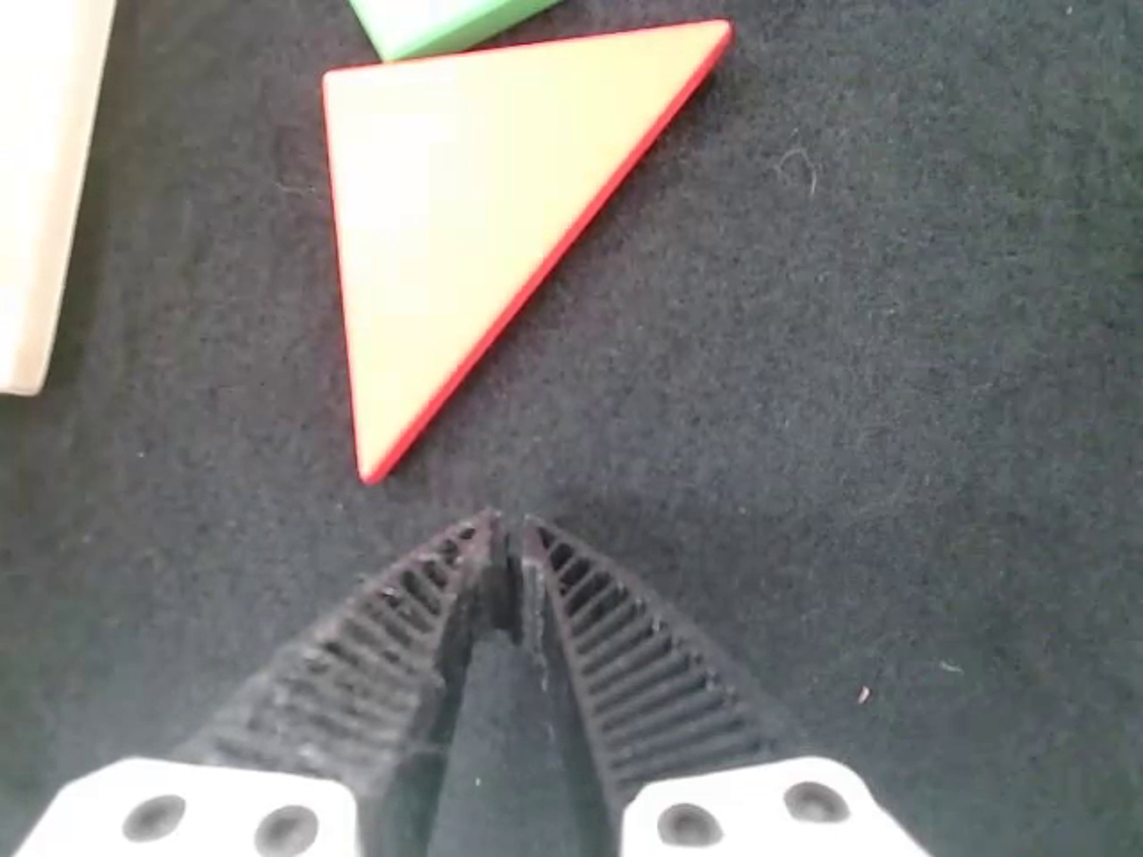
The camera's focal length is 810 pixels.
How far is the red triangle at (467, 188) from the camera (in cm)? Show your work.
Real size ≈ 5.0 cm
Opposite edges: (325, 74), (558, 261)
Apparent size = √((558 − 325)² + (261 − 74)²) = 299 px
Distance from the camera = focal length × real size / apparent size = 810 × 5.0 / 299 = 13.5 cm
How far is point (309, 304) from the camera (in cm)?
14.1
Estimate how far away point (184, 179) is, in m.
0.142
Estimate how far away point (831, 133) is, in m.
0.139
